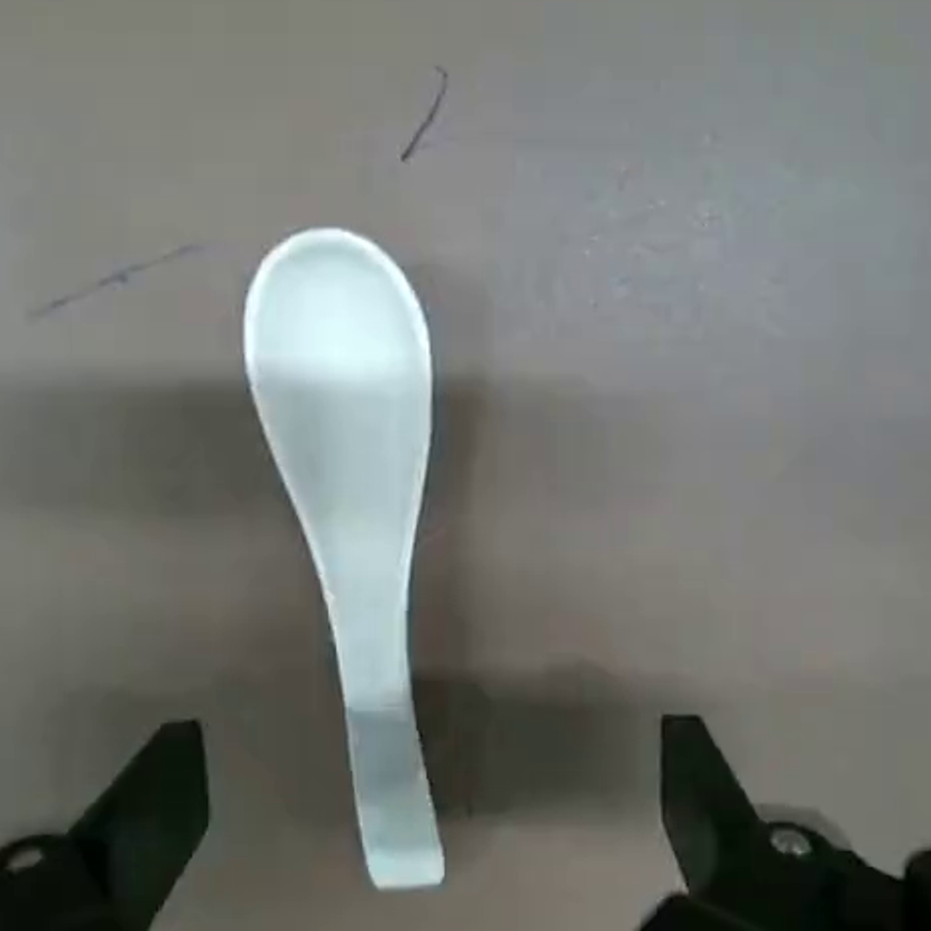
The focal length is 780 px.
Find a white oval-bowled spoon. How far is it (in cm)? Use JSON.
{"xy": [335, 329], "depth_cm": 14.9}
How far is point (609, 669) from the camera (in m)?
0.176
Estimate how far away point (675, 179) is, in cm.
16.1
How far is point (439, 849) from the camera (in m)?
0.169
